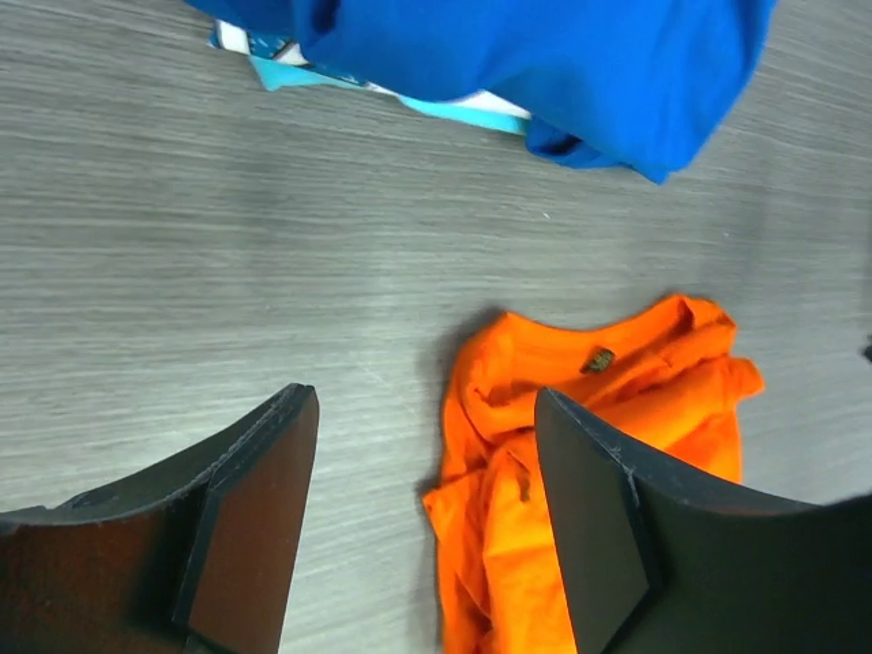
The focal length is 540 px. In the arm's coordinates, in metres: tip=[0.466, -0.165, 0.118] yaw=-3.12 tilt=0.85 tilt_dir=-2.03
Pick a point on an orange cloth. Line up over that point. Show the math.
Orange cloth: pixel (671, 387)
Spot straight below the gripper: (320, 342)
Error right in the picture: about 0.196 m
Error up in the picture: about -0.037 m
Picture right, in the arm's axes = (cos(yaw), sin(yaw)) = (cos(-3.12), sin(-3.12)) = (-1.000, -0.022)
Picture up, in the arm's axes = (-sin(yaw), cos(yaw)) = (0.022, -1.000)
Move = error right * picture right + error up * picture up = 0.196 * (-1.000, -0.022) + (-0.037) * (0.022, -1.000) = (-0.197, 0.033) m
Target = tip + move = (0.466, -0.165) + (-0.197, 0.033) = (0.269, -0.132) m
Distance to move = sqrt((-0.197)^2 + 0.033^2) = 0.200 m
Lined up before moving (within 0.02 m)? 0.200 >= 0.02, so no
